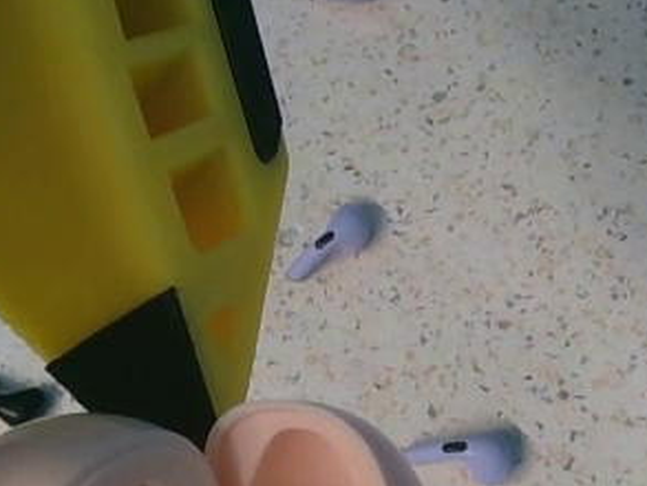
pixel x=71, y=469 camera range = 3.0 in
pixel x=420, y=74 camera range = 12.2 in
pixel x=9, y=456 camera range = 3.2 in
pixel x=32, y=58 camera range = 3.6 in
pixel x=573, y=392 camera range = 9.9 in
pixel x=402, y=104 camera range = 12.1 in
